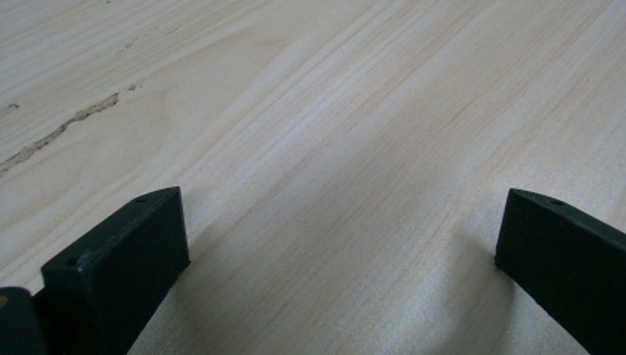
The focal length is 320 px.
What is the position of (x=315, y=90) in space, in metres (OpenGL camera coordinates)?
(0.001, 0.035, -0.128)

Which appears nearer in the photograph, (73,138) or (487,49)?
(73,138)

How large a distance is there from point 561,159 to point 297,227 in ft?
0.32

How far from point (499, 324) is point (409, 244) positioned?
32 mm

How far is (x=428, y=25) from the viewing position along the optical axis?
0.476 ft

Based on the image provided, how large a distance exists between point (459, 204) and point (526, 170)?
0.095ft

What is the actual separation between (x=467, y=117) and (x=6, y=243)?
0.534 feet

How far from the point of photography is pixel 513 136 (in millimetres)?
118

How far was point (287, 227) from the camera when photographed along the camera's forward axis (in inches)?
4.04

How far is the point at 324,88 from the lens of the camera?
12.8 cm

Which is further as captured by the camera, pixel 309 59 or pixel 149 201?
pixel 309 59

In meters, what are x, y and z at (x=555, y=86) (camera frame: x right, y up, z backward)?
(0.098, 0.037, -0.129)

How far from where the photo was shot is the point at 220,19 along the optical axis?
0.15m

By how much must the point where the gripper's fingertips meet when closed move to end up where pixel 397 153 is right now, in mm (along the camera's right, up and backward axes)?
(21, 16, -1)

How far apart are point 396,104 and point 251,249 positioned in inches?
3.02

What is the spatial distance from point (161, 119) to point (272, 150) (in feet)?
0.15

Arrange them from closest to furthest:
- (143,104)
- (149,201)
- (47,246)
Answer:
(149,201) < (47,246) < (143,104)

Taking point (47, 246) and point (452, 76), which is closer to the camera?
point (47, 246)

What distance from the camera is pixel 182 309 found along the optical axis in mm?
91

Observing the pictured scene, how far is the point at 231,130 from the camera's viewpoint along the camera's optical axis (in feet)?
0.39

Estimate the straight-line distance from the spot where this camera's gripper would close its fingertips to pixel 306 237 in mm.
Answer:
20

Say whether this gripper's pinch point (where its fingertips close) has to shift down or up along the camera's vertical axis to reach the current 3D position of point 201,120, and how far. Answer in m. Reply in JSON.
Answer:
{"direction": "up", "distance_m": 0.029}

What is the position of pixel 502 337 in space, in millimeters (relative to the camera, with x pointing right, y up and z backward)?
(53, -44, -88)

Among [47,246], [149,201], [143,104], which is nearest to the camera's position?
[149,201]

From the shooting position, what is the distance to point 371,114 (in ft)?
0.40

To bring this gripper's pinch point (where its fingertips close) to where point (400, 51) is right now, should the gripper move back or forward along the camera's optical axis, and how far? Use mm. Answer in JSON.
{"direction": "forward", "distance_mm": 25}

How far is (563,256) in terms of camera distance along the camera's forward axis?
0.216 feet
